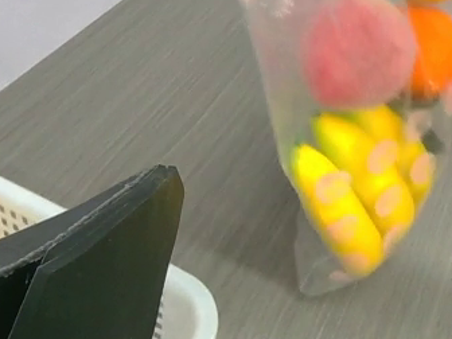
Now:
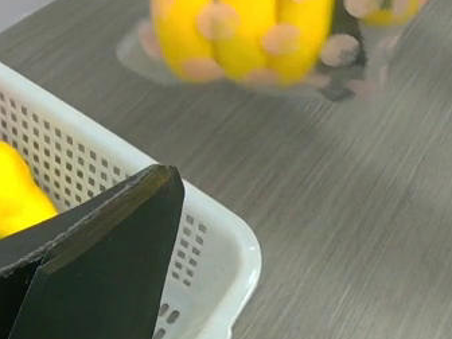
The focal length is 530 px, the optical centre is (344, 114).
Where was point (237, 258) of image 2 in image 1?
[193, 316]
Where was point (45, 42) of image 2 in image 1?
[7, 123]
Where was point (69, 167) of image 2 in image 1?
hidden
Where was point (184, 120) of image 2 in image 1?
hidden
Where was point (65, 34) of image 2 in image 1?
[26, 113]
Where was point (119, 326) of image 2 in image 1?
on the gripper
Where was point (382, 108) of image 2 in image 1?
hidden
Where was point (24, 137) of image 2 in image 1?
out of view
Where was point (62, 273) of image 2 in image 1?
on the gripper
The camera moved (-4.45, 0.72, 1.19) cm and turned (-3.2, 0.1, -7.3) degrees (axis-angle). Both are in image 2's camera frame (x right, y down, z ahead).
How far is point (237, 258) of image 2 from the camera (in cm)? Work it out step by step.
In image 1: (193, 316)
Lens distortion: small
With the camera's turn undone = (193, 316) rotated by (3.2, -0.1, 7.3) degrees = (173, 263)
Disparity in x = 173 - 237 = -64 px
Pixels from centre = 173 - 344 = -171 px
Depth = (focal length * move right - pixels from centre * move ahead) / disparity = (530 * (-4.45) - (-171) * 1.19) / (-64) = (-2358.5 - (-203.49)) / (-64) = -2155.01 / (-64) = 33.7 cm
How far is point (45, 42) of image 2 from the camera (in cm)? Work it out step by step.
In image 1: (7, 123)
Lens distortion: too large to triangulate
Estimated depth: about 52.0 cm
